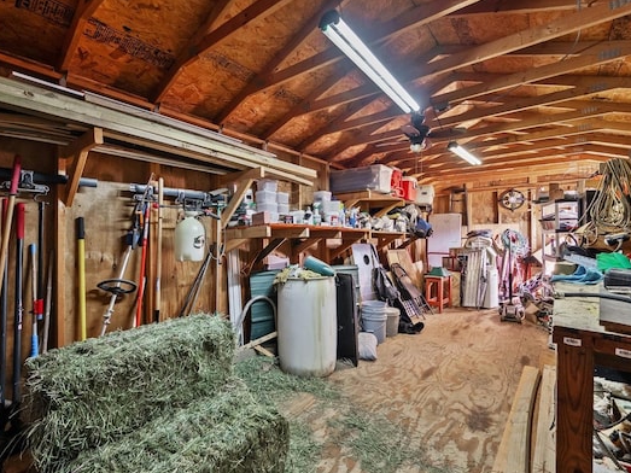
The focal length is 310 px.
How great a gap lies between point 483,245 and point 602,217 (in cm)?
412

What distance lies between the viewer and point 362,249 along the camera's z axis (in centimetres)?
522

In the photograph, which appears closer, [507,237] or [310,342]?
[310,342]

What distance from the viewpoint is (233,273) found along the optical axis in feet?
10.5

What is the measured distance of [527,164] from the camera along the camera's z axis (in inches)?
240

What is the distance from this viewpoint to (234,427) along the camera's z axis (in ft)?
4.67

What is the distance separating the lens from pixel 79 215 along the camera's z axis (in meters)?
2.06

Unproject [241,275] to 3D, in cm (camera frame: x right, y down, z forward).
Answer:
(-83, 43, 334)

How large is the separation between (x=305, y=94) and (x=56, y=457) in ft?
11.0

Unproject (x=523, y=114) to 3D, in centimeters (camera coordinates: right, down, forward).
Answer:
(273, -163, 427)

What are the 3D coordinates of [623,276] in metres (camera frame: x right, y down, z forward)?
(1.82, 0.24, 1.96)

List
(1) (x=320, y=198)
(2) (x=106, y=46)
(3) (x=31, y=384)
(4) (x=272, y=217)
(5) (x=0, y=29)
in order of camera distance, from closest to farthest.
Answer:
(3) (x=31, y=384) → (5) (x=0, y=29) → (2) (x=106, y=46) → (4) (x=272, y=217) → (1) (x=320, y=198)

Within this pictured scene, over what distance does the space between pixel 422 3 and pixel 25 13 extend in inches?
103

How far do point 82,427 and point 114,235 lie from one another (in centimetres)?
144

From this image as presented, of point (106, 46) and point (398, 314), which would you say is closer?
point (106, 46)

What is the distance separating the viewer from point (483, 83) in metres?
3.21

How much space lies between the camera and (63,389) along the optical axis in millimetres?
1162

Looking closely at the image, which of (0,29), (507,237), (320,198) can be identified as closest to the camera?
(0,29)

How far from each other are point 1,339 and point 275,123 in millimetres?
2982

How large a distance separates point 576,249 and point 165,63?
14.5ft

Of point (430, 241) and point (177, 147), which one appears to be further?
point (430, 241)

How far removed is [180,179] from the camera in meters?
2.72

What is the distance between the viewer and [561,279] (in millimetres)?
2400
